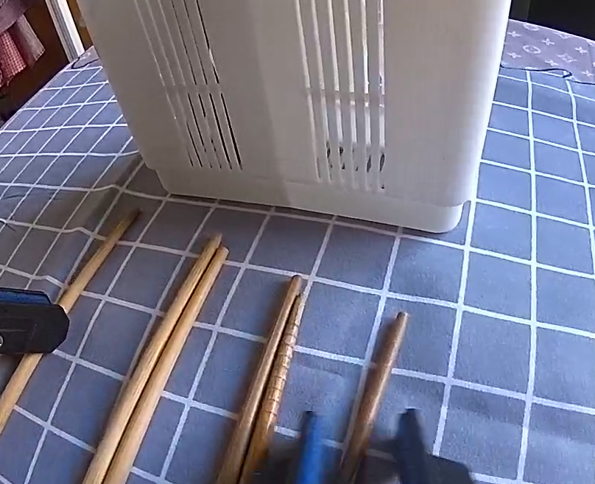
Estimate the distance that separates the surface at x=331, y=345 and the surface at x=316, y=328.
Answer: 0.8 centimetres
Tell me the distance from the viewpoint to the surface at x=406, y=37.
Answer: 10.9 centimetres
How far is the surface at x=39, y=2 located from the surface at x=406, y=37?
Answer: 121.8 centimetres
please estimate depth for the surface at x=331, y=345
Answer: 14.2 centimetres
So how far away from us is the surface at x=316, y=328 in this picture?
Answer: 14.7 centimetres
